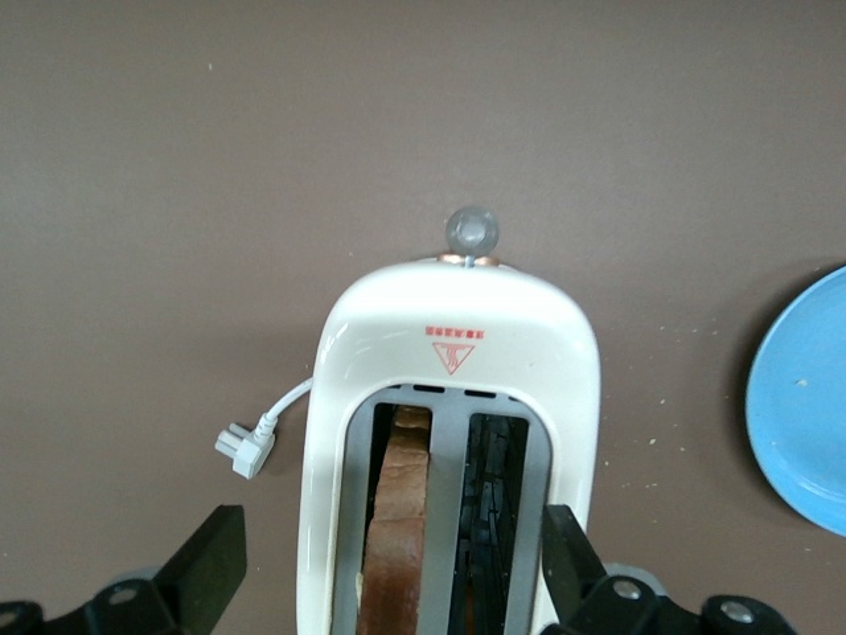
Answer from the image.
### What's the approach-axis offset to the blue plate seen at x=797, y=380 from the fingertips?
[A] 0.33 metres [B] 0.19 metres [C] 0.94 metres [D] 0.55 metres
[B] 0.19 metres

### You're looking through the wrist camera. How would you move to aim straight at the blue plate seen at x=797, y=380?
[A] left by 0.27 metres; up by 0.01 metres [B] right by 0.27 metres; up by 0.01 metres
[B] right by 0.27 metres; up by 0.01 metres

